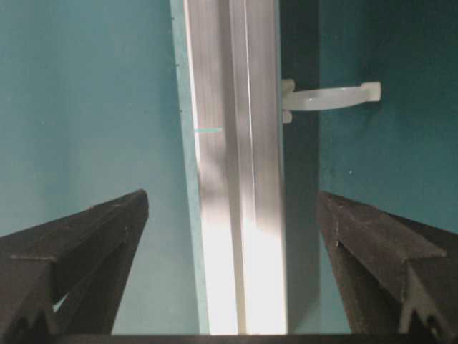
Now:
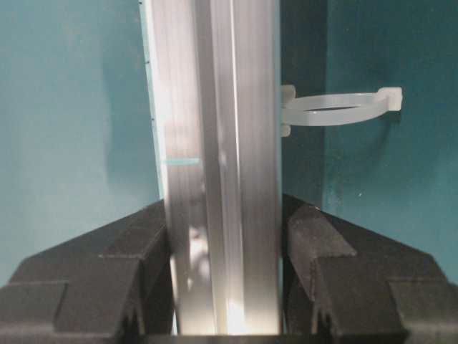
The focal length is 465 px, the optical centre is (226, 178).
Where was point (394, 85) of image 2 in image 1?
[374, 80]
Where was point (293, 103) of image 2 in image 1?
[293, 94]
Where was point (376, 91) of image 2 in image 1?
[359, 85]
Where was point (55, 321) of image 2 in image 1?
on the gripper
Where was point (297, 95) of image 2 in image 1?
[296, 89]
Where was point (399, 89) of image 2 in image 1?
[378, 83]
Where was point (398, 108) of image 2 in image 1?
[378, 98]
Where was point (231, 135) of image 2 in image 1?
[247, 116]
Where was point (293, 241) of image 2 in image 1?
on the gripper
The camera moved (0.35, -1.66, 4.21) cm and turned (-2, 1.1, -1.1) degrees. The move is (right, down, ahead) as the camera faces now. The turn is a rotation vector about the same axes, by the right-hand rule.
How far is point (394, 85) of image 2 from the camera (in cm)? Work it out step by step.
Match in image 1: (374, 80)
Lens distortion: small
Without the rotation = (374, 80) rotated by (2, -1.1, 1.1) degrees = (367, 66)
Shift in x = 367 − 394 = -27 px
Pixels from centre = 367 − 226 = 141 px
Depth = (focal length × move right − pixels from centre × move ahead) / shift = (465 × 0.35 − 141 × 4.21) / (-27) = (162.75 − 593.61) / (-27) = -430.86 / (-27) = 16.0 cm
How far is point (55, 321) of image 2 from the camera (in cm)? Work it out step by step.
Match in image 1: it moves with the camera, so can't triangulate
Depth ≈ 7.8 cm
